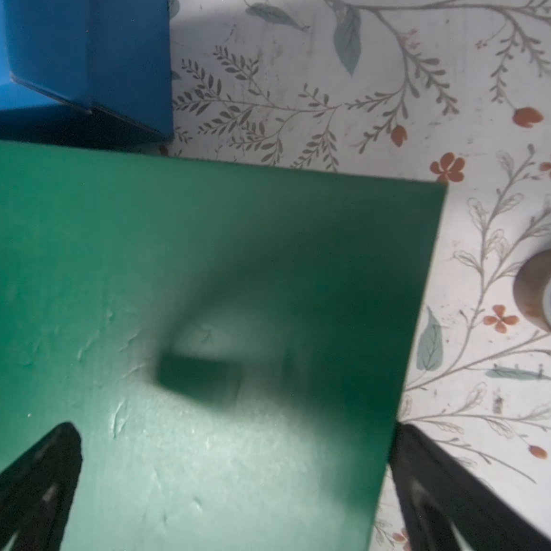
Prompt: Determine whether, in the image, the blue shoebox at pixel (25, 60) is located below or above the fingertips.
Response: The blue shoebox at pixel (25, 60) appears above the fingertips in the image.

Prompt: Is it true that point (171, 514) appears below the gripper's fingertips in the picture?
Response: Yes.

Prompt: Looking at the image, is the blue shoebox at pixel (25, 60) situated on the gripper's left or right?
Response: The blue shoebox at pixel (25, 60)? left.

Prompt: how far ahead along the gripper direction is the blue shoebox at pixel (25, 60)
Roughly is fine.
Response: About 9 centimetres, forward only.

